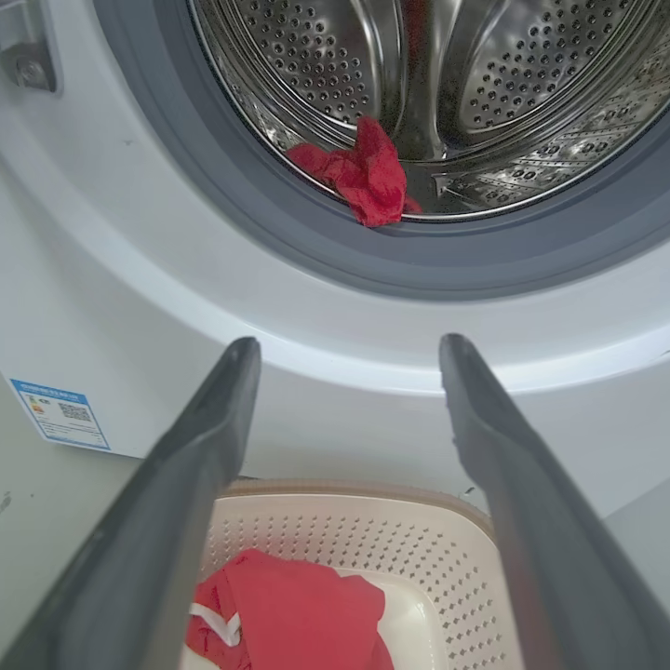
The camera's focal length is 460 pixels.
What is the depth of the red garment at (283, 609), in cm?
39.4
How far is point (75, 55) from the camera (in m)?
0.224
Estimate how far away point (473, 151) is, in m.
0.620
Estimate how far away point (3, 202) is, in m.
0.265
